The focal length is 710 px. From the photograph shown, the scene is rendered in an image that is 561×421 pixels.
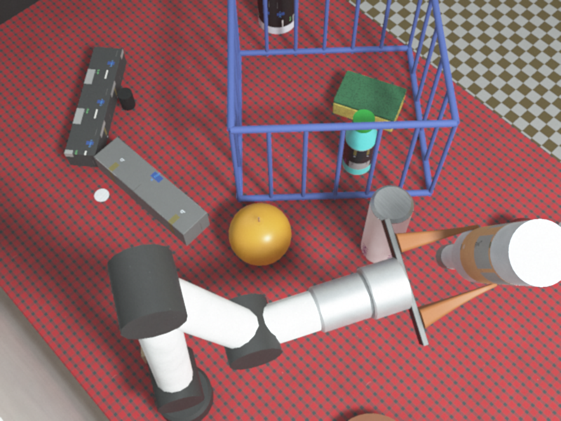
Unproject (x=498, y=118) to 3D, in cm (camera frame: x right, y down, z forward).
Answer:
(33.3, -14.0, 108.3)

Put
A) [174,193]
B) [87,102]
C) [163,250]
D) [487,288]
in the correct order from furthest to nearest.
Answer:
1. [87,102]
2. [174,193]
3. [487,288]
4. [163,250]

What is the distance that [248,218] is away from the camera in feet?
3.030

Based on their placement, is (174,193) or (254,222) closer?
(254,222)

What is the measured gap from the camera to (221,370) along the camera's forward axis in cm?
90.9

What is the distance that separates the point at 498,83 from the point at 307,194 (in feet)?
3.892

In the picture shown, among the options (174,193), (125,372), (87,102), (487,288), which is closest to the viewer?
(487,288)

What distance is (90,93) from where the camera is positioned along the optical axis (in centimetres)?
106.7

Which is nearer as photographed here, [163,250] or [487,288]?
[163,250]

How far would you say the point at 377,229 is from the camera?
2.899 ft

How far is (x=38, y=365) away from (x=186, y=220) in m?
0.265

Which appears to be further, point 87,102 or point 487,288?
point 87,102

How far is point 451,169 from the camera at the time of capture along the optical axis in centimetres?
104.2

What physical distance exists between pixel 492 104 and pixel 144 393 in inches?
55.44

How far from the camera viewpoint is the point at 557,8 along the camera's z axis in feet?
6.957

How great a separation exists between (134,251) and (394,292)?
10.80 inches

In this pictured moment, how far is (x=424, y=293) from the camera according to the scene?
954 millimetres

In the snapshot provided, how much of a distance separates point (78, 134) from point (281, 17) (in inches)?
14.42

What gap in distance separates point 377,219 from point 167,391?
31.8cm

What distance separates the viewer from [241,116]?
1.078m

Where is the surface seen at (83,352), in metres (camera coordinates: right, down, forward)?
(-0.255, 0.184, 0.921)

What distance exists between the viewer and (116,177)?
100.5 centimetres

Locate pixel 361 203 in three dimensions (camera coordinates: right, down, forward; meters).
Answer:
(0.116, -0.011, 1.018)
